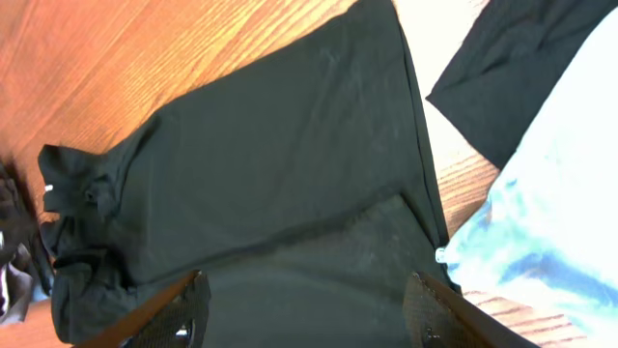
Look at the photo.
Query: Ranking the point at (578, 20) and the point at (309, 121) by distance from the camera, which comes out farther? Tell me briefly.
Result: The point at (309, 121) is deeper.
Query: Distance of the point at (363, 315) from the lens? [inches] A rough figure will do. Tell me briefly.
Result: Depth: 11 inches.
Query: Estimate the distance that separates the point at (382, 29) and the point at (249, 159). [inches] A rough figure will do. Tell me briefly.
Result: Somewhere around 7 inches.
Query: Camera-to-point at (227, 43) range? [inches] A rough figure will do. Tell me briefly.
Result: Approximately 12 inches.
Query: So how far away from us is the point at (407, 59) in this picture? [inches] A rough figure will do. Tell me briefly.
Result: 10 inches, roughly.
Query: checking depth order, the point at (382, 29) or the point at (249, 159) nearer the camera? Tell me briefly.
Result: The point at (382, 29) sits closer.
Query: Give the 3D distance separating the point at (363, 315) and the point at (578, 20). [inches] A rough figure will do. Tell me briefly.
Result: Best guess: 11 inches.
